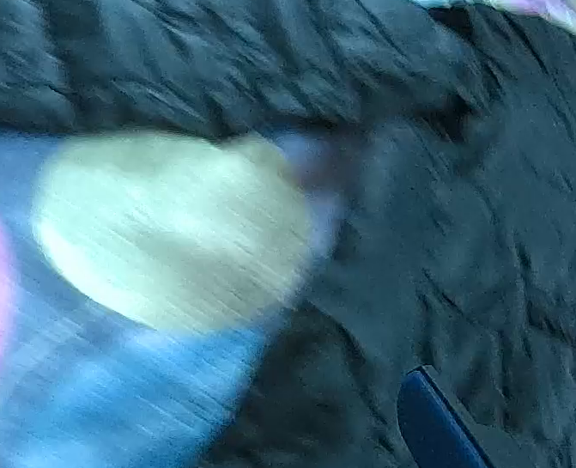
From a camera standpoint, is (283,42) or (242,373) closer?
(242,373)

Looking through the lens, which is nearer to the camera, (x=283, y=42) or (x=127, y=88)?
(x=127, y=88)

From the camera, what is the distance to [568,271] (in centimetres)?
20.4

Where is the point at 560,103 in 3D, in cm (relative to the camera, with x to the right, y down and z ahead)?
(19.2, -8.7, 32.2)

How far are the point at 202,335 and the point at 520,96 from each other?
0.242 metres

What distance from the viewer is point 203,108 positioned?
21.7cm

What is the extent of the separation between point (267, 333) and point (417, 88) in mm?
136

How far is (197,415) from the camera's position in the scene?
147 millimetres

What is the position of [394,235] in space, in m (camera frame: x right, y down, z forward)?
(0.036, 0.001, 0.176)

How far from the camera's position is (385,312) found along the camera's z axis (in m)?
0.156

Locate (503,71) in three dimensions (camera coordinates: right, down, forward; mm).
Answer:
(144, -103, 312)

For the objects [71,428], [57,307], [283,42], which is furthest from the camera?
[283,42]

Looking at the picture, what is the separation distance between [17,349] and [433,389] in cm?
11.6

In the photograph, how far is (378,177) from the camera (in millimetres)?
193

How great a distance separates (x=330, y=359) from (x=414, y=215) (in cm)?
6.6

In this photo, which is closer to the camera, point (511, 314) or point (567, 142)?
point (511, 314)

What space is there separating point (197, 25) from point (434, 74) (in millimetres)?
119

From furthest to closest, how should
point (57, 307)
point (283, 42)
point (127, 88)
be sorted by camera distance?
point (283, 42), point (127, 88), point (57, 307)

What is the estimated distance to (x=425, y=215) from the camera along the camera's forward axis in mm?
187

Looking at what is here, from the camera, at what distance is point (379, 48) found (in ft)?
0.813

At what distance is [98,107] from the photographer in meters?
0.198

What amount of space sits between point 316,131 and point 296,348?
0.124 meters

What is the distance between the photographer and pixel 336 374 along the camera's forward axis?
0.462ft
